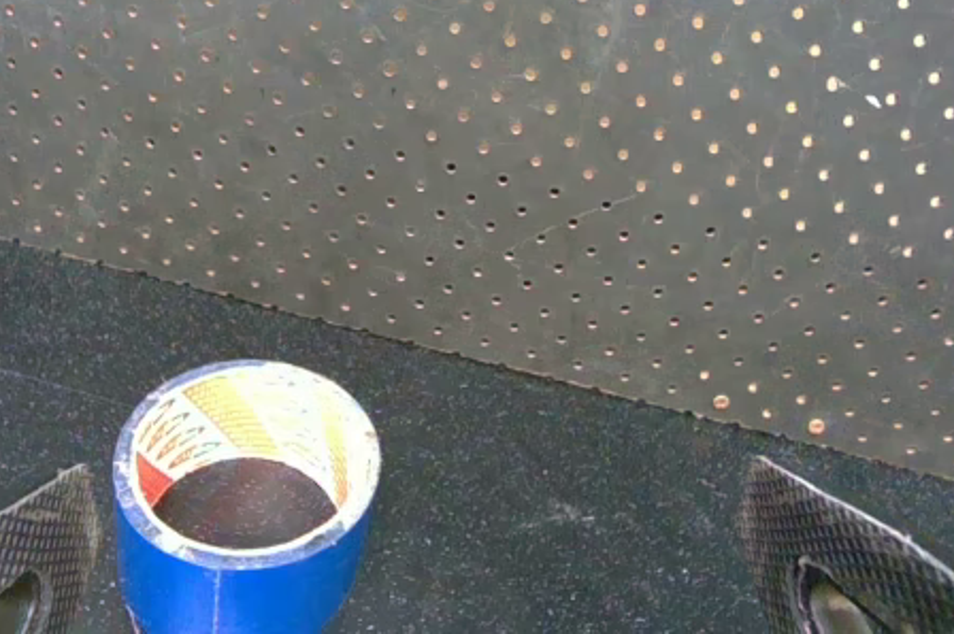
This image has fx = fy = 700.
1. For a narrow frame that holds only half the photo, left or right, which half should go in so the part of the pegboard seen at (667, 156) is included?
right
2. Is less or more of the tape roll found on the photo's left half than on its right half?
more
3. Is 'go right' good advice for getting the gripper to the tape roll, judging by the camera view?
no
